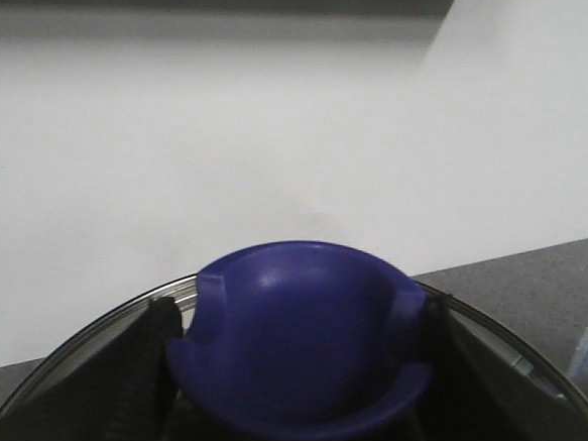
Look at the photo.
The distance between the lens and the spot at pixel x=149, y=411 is 94 mm.
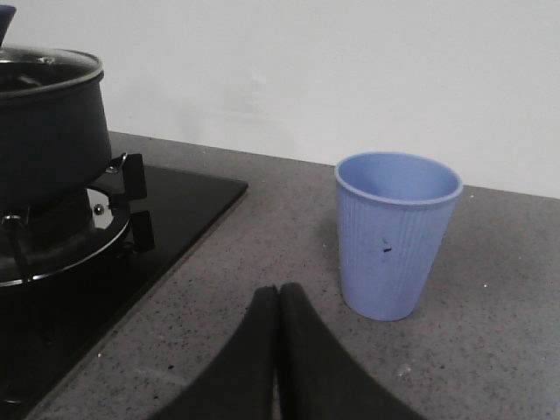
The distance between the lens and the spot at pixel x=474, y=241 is 413 mm.
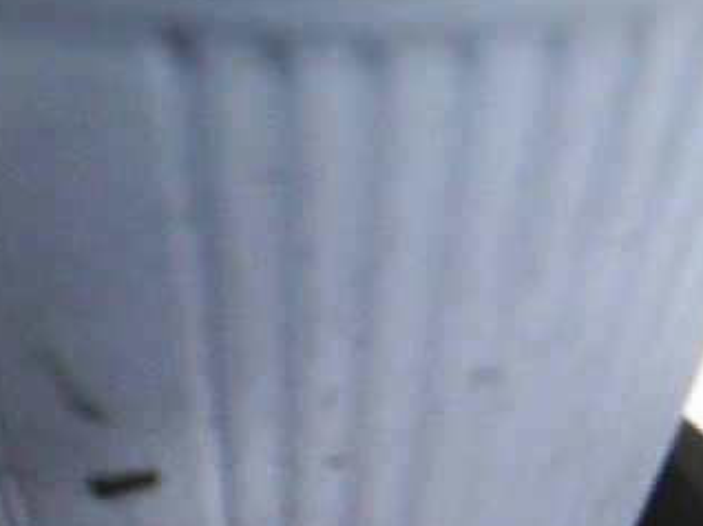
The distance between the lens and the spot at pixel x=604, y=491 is 80 mm.
